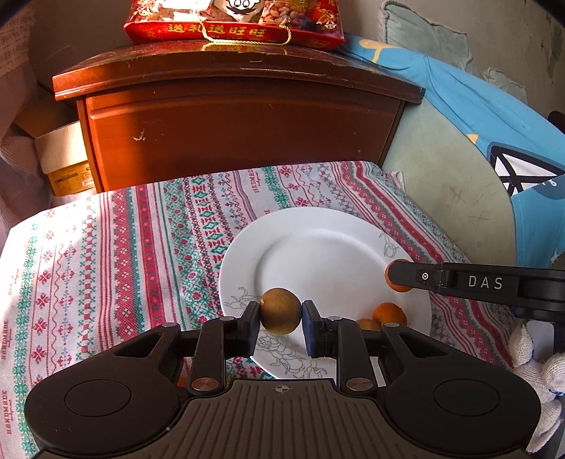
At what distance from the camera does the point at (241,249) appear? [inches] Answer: The depth is 9.6 inches.
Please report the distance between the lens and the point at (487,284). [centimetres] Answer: That's 11.3 centimetres.
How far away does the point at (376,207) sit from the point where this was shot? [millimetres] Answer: Its depth is about 343 millimetres.
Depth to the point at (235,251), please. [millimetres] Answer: Its depth is about 241 millimetres.
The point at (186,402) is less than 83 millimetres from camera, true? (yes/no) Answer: Yes.
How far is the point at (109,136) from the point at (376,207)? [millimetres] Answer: About 351 millimetres apart.
